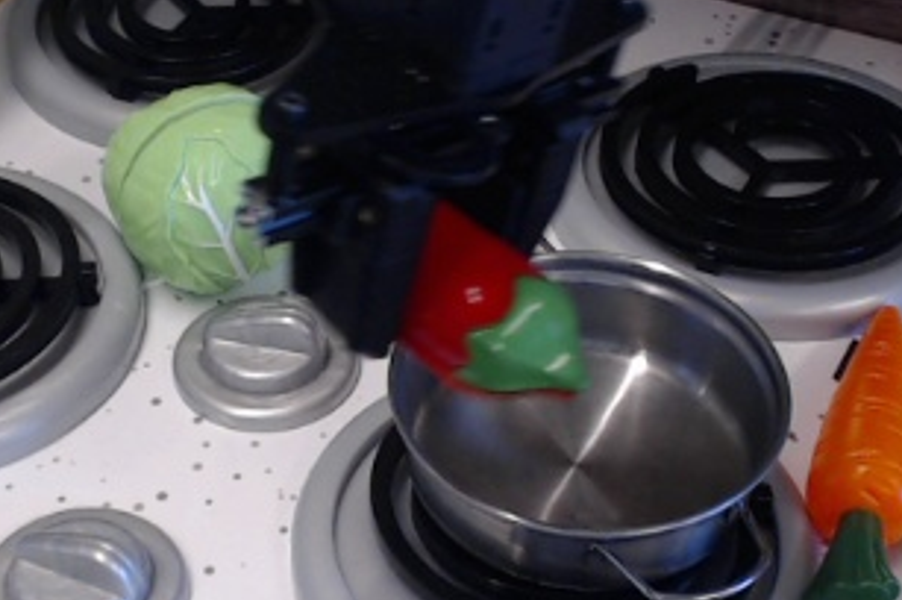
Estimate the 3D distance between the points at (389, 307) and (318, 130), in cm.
5.5
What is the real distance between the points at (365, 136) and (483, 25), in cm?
3.2
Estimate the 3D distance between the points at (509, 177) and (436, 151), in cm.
2.8
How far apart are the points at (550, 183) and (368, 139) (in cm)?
5.2
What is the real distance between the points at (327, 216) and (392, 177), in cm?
1.5
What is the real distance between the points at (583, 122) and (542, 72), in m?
0.023
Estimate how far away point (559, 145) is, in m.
0.370
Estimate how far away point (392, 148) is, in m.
0.346
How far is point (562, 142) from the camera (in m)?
0.370
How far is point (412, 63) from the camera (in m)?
0.344
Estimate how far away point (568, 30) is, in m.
0.364
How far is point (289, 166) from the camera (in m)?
0.332
